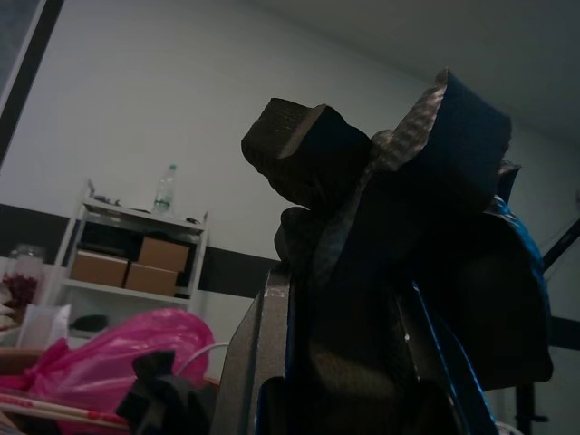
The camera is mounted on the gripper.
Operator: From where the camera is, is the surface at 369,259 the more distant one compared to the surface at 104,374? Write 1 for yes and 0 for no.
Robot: 0
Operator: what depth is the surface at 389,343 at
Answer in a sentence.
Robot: The estimated depth of the surface at 389,343 from the camera is 8.4 centimetres.
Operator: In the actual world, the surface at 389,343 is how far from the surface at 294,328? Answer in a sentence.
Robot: The Euclidean distance from the surface at 389,343 to the surface at 294,328 measures 2.2 centimetres.
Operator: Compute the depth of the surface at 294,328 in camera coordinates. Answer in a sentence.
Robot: From the viewpoint of this photo, the surface at 294,328 is 8.1 centimetres away.
